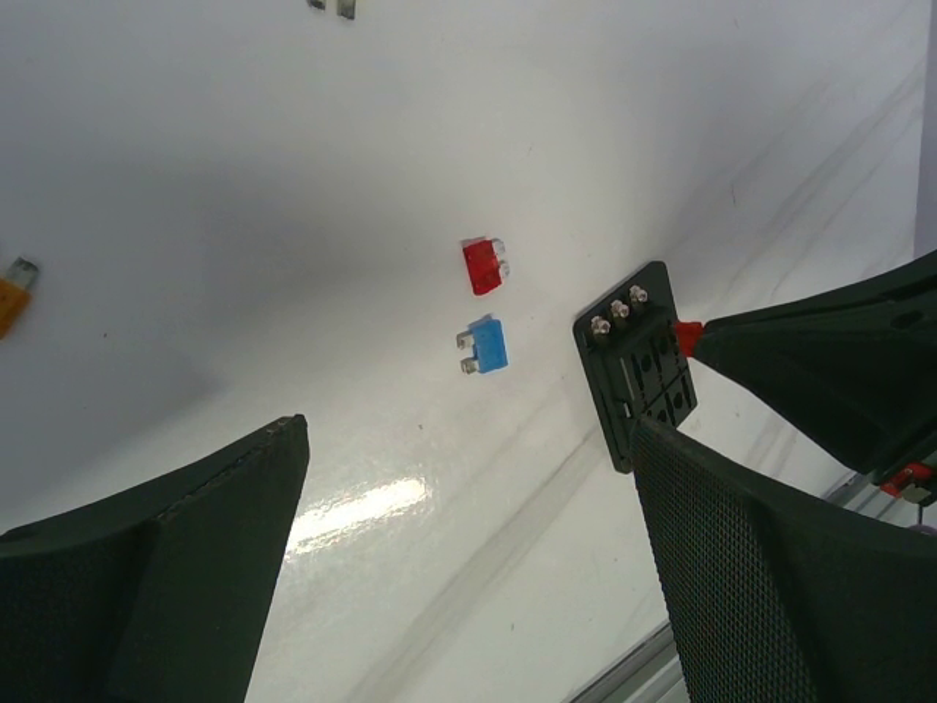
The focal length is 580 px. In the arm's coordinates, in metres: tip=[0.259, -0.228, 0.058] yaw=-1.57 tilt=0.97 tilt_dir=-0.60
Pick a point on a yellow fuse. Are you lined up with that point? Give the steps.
Yellow fuse: at (15, 284)
Going straight down, the gripper lands at: (350, 393)
Error right in the picture ≈ -0.085 m
Error up in the picture ≈ 0.037 m
Picture right, in the arm's axes = (cos(yaw), sin(yaw)) = (cos(-1.57), sin(-1.57)) = (0.001, -1.000)
Picture up, in the arm's axes = (-sin(yaw), cos(yaw)) = (1.000, 0.001)
Move = error right × picture right + error up × picture up = -0.085 × (0.001, -1.000) + 0.037 × (1.000, 0.001) = (0.037, 0.085) m
New position = tip + move = (0.259, -0.228) + (0.037, 0.085) = (0.296, -0.143) m
Distance to move = √(0.037² + 0.085²) = 0.093 m
Lined up (within 0.02 m)? 0.093 ≥ 0.02, so no
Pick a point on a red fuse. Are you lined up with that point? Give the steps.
Red fuse: at (489, 270)
Going straight down, the gripper lands at: (350, 393)
Error right in the picture ≈ 0.058 m
Error up in the picture ≈ 0.040 m
Picture right, in the arm's axes = (cos(yaw), sin(yaw)) = (cos(-1.57), sin(-1.57)) = (0.001, -1.000)
Picture up, in the arm's axes = (-sin(yaw), cos(yaw)) = (1.000, 0.001)
Move = error right × picture right + error up × picture up = 0.058 × (0.001, -1.000) + 0.040 × (1.000, 0.001) = (0.040, -0.058) m
New position = tip + move = (0.259, -0.228) + (0.040, -0.058) = (0.299, -0.286) m
Distance to move = √(0.040² + (-0.058)²) = 0.070 m
Lined up (within 0.02 m)? 0.070 ≥ 0.02, so no
